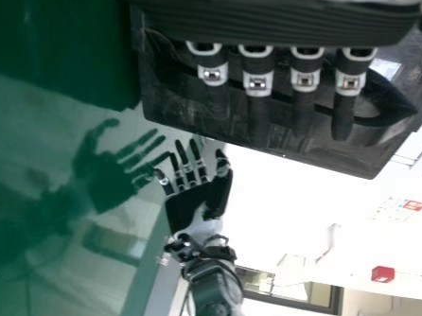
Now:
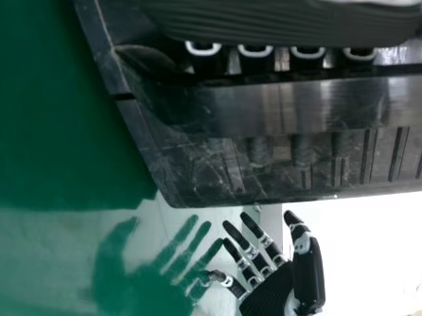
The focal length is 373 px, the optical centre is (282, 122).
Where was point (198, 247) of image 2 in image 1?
[151, 152]
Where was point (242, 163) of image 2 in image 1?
[198, 107]
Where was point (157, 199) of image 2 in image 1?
[137, 110]
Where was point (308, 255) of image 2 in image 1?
[224, 180]
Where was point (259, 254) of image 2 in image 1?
[192, 171]
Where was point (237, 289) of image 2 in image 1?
[169, 189]
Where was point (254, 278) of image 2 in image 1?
[182, 186]
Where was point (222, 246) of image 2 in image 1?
[168, 157]
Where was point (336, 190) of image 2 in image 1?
[244, 142]
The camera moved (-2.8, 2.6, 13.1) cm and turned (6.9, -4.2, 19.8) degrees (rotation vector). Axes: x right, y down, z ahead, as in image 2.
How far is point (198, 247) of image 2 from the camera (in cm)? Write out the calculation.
Same point in image 1: (151, 152)
Lens distortion: too large to triangulate
Estimated depth ≈ 32.0 cm
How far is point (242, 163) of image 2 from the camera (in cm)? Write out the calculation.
Same point in image 1: (198, 107)
Lens distortion: small
Without the rotation = (198, 107) rotated by (-6.9, 4.2, -19.8) degrees = (233, 176)
Parallax in y = 176 − 163 = 13 px
Pixels from centre = 176 − 122 = 54 px
Depth = (focal length × move down − pixels from centre × move ahead) / parallax = (373 × 2.6 − 54 × 13.1) / 13 = (969.8 − 707.4) / 13 = 262.4 / 13 = 20.2 cm
